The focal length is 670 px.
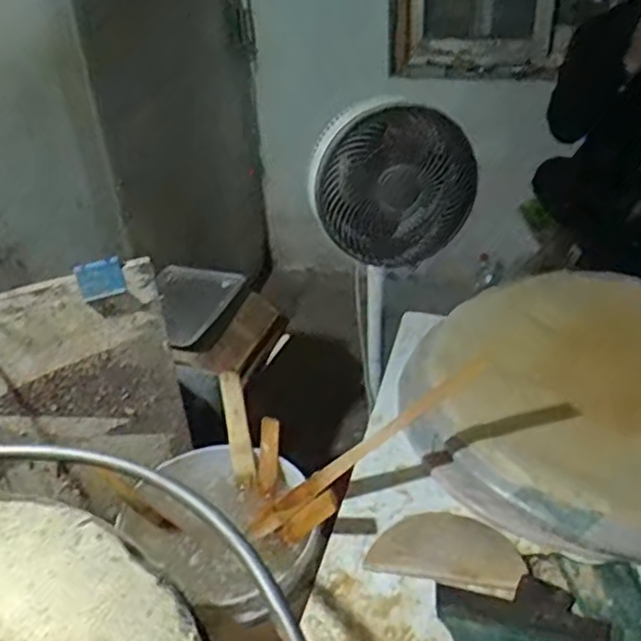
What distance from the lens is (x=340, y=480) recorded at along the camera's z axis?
3.158 feet

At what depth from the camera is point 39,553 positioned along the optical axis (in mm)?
703

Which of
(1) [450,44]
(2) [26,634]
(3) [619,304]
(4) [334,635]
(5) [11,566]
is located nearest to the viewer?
(2) [26,634]

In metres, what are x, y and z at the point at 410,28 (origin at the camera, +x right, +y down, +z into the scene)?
(0.313, -1.014, 2.338)

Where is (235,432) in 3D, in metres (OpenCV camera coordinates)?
(-0.134, 0.177, 1.067)

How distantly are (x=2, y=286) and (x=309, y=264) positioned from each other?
170.9 centimetres

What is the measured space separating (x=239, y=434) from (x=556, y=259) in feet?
6.53

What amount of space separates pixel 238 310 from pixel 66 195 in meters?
0.50

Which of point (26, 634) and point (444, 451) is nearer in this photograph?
point (26, 634)

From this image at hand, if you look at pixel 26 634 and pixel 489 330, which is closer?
pixel 26 634

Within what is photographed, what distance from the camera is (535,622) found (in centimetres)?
82.2

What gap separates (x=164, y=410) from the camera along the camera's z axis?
3.849ft

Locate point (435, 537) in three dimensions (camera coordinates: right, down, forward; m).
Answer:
(0.155, 0.292, 0.911)

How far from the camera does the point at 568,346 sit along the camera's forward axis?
1.26m

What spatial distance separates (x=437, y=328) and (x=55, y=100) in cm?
95.5

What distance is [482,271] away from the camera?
2.66 metres

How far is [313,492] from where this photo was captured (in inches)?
38.49

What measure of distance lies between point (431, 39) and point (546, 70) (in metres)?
0.43

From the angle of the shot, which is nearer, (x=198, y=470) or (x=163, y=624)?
(x=163, y=624)

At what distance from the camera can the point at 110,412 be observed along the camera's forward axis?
3.671ft

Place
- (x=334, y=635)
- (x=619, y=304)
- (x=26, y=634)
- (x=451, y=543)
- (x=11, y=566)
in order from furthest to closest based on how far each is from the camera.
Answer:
(x=619, y=304)
(x=451, y=543)
(x=334, y=635)
(x=11, y=566)
(x=26, y=634)

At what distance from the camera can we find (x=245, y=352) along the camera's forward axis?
1.76m

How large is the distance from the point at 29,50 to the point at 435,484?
1.18 m
